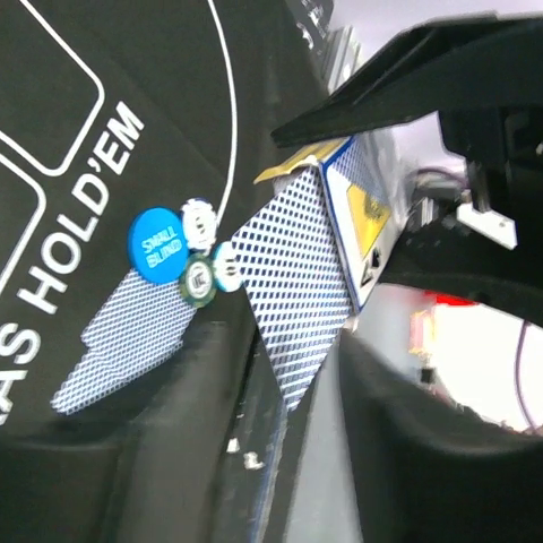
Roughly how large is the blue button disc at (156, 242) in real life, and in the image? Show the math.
True span ≈ 4.9 cm
Edges: (148, 209), (166, 283)
Span in the image = √((166 - 148)² + (283 - 209)²) = 76 px
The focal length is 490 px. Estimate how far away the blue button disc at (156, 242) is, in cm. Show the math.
Depth = focal length · true span / span in the image = 490 · 4.9 / 76 = 31.6 cm
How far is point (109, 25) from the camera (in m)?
0.294
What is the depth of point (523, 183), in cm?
19.2
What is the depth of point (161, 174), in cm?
33.1
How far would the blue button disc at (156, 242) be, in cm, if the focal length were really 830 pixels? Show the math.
Depth = focal length · true span / span in the image = 830 · 4.9 / 76 = 53.5 cm
